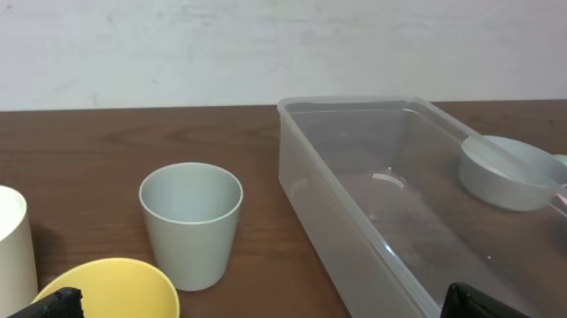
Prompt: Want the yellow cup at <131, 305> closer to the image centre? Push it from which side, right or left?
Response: Left.

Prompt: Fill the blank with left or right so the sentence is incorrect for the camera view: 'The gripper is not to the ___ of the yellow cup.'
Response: Right.

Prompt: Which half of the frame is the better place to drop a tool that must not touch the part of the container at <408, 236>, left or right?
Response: Left.

